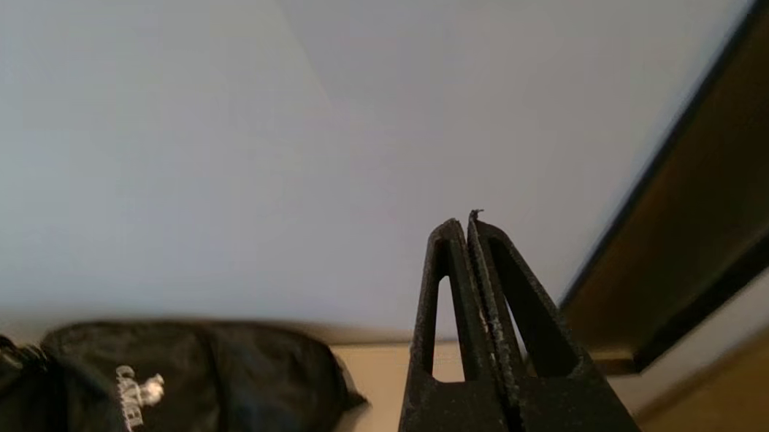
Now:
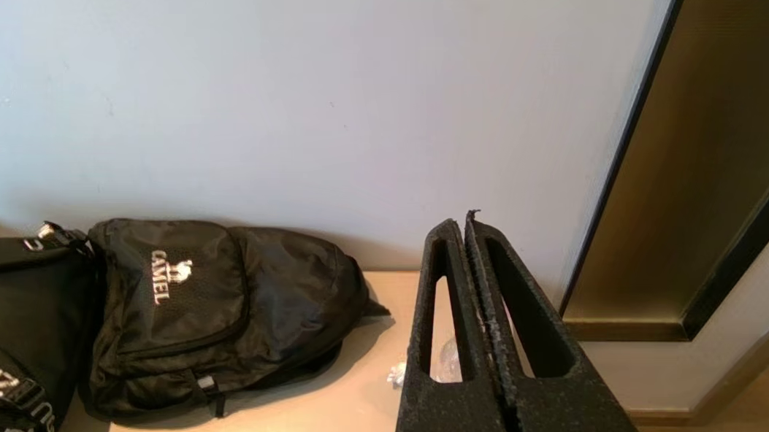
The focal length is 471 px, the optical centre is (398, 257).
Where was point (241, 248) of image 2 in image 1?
[212, 353]
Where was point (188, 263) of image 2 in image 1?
[158, 380]
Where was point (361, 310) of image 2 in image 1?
[340, 408]
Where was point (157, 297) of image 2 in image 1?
[129, 424]
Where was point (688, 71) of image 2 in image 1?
[656, 195]
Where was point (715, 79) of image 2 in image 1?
[679, 199]
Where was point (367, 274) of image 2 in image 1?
[340, 350]
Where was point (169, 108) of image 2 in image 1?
[124, 236]
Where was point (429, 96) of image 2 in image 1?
[403, 220]
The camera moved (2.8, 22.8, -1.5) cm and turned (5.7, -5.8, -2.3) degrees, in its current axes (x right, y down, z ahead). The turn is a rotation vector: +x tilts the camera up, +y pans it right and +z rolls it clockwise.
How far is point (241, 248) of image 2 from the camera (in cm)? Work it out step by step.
Match in image 1: (212, 353)
Lens distortion: small
Without the rotation = (212, 353) rotated by (-5.7, 5.8, 2.3) degrees = (257, 392)
Parallax in y = 392 - 248 = 144 px
Pixels from centre = 392 - 257 = 135 px
Depth = (focal length * move down - pixels from centre * move ahead) / parallax = (471 * 22.8 - 135 * (-1.5)) / 144 = (10738.8 - (-202.5)) / 144 = 10941.3 / 144 = 76.0 cm
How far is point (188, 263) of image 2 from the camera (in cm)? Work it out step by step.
Match in image 1: (158, 380)
Lens distortion: small
Without the rotation = (158, 380) rotated by (-5.7, 5.8, 2.3) degrees = (204, 416)
Parallax in y = 416 - 263 = 153 px
Pixels from centre = 416 - 257 = 159 px
Depth = (focal length * move down - pixels from centre * move ahead) / parallax = (471 * 22.8 - 159 * (-1.5)) / 153 = (10738.8 - (-238.5)) / 153 = 10977.3 / 153 = 71.7 cm
